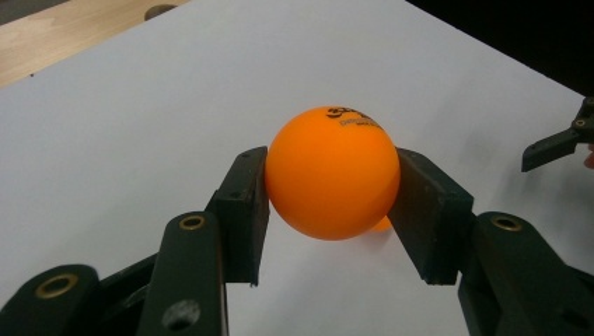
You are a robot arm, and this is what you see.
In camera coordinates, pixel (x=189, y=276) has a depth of 56 millimeters.
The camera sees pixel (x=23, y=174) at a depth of 208 millimeters.
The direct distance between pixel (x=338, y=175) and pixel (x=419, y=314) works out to 174 millimeters.
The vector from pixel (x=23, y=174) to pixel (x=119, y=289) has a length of 209 millimeters.
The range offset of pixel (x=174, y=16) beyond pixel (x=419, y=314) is 113 millimeters.
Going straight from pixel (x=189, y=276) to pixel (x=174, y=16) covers 336 millimeters.
